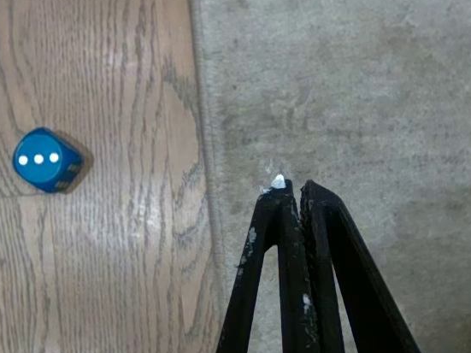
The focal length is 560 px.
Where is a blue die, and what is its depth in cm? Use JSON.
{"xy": [46, 158], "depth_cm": 51.6}
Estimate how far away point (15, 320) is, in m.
0.572
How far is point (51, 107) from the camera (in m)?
0.568
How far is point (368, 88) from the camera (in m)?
0.560
